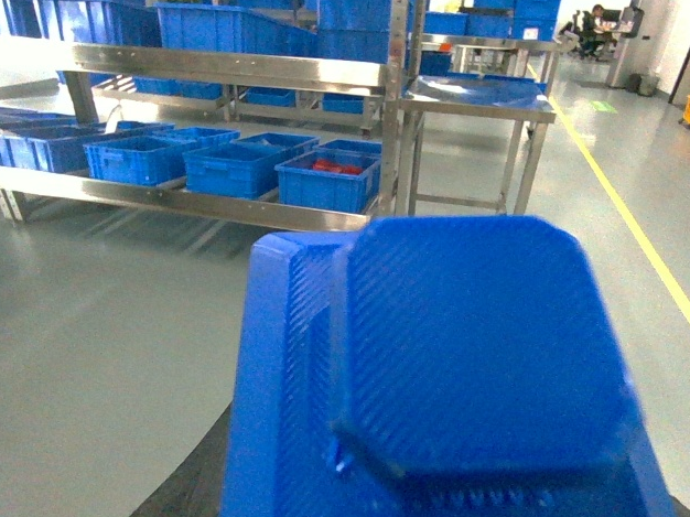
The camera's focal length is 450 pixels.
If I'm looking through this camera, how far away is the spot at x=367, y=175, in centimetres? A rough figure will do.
176
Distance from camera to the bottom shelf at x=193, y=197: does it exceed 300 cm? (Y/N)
N
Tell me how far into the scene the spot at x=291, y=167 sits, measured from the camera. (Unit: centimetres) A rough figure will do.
189
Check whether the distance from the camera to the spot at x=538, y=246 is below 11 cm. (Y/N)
Y
